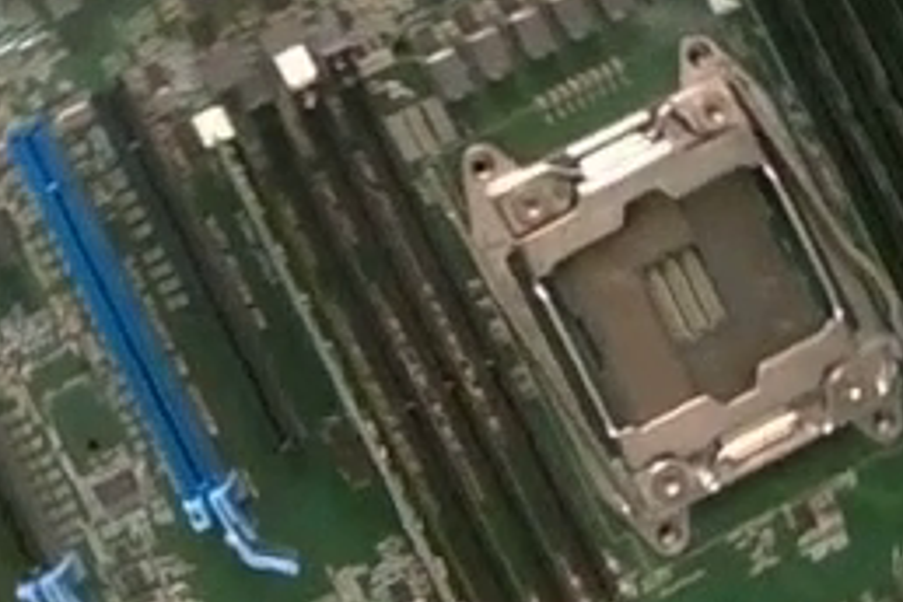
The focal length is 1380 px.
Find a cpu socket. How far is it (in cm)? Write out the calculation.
Location: (673, 267)
Edge pixels: (609, 132), (779, 461)
Apparent size = sqrt((779 - 609)^2 + (461 - 132)^2) = 370 px
Physical size: about 8.5 cm
Distance = focal length * physical size / apparent size = 1380 * 8.5 / 370 = 31.7 cm
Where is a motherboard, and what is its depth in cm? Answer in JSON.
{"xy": [495, 187], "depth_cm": 31.8}
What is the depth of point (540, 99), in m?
0.320
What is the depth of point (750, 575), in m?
0.319
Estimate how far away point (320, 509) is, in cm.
31.7
